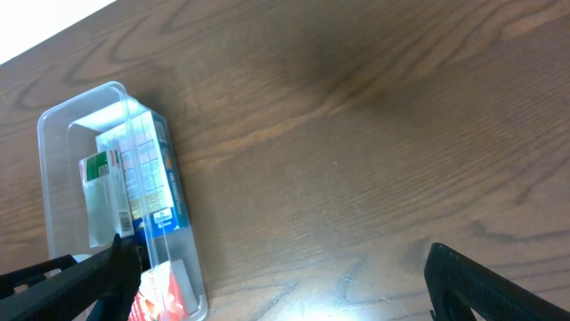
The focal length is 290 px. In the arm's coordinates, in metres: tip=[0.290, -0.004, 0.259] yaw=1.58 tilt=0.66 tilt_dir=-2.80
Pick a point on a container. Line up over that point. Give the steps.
Container: at (103, 108)
Where the gripper would land: (337, 230)
Error right in the picture ≈ -0.297 m
Error up in the picture ≈ 0.155 m
Picture right, in the arm's axes = (cos(yaw), sin(yaw)) = (cos(1.58), sin(1.58)) = (-0.009, 1.000)
Picture up, in the arm's axes = (-sin(yaw), cos(yaw)) = (-1.000, -0.009)
Move = error right × picture right + error up × picture up = -0.297 × (-0.009, 1.000) + 0.155 × (-1.000, -0.009) = (-0.152, -0.298) m
Goal = tip + move = (0.290, -0.004) + (-0.152, -0.298) = (0.138, -0.302) m
Distance to move = √((-0.152)² + (-0.298)²) = 0.335 m
Already lined up (within 0.02 m)? 0.335 ≥ 0.02, so no
